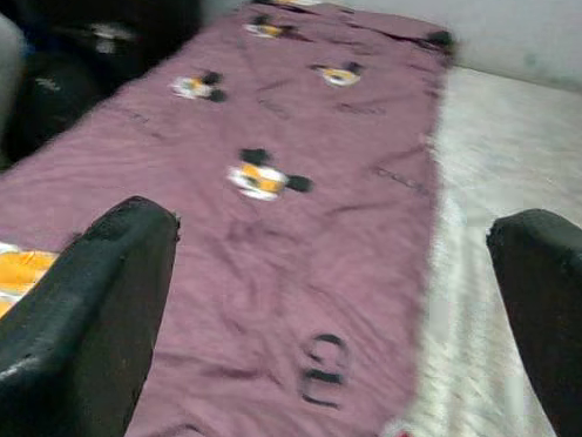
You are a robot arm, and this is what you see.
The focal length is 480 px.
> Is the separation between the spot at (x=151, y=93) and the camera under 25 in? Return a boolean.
false
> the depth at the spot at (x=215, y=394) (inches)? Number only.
18.2
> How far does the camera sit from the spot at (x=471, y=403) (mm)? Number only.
509
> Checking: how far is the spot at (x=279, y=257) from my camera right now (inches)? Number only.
24.6
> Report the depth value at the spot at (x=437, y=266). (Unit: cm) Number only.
67.3
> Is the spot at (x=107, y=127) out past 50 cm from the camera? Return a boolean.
true
